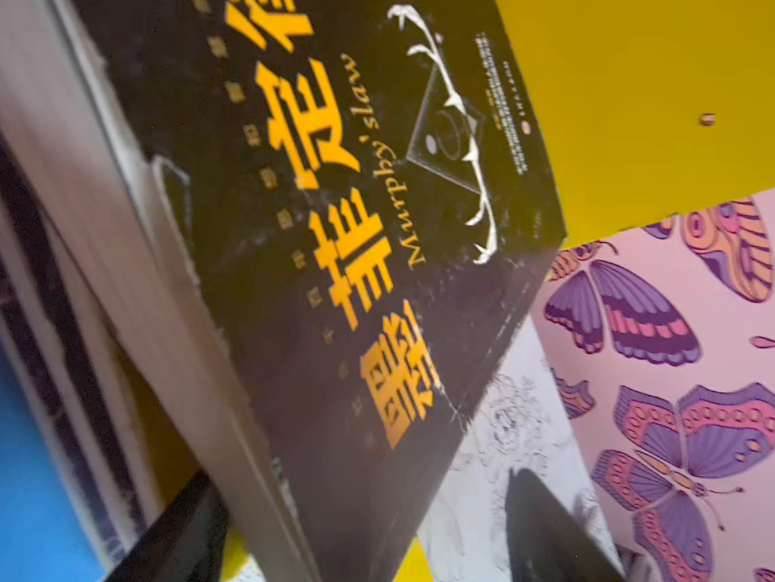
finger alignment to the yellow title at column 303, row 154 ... Left 1.2 centimetres, then up 5.8 centimetres.
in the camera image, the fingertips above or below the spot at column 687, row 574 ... Above.
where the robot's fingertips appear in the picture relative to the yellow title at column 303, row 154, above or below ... Below.
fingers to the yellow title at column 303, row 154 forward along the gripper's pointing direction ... 3.3 centimetres.
